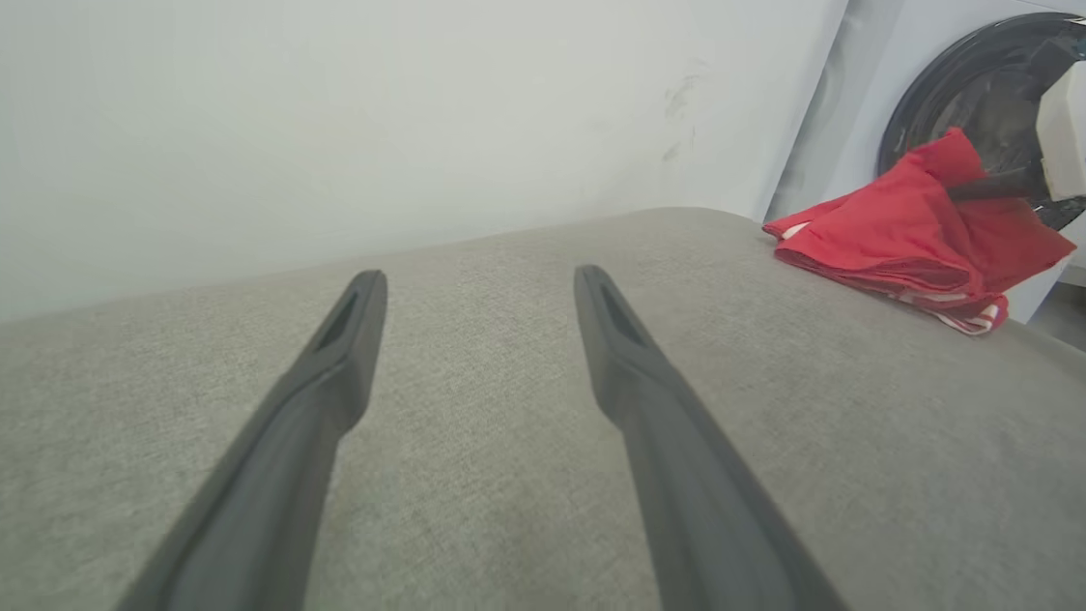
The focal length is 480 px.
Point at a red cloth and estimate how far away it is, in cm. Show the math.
Position in the image: (936, 251)
Opposite edges: (863, 188), (998, 324)
Size in pixels = √((998 − 863)² + (324 − 188)²) = 192 px
Real size ≈ 13.8 cm
Depth = focal length × real size / size in pixels = 480 × 13.8 / 192 = 34.5 cm
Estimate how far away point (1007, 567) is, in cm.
15.0
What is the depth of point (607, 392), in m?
0.079
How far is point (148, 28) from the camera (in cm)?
32.7
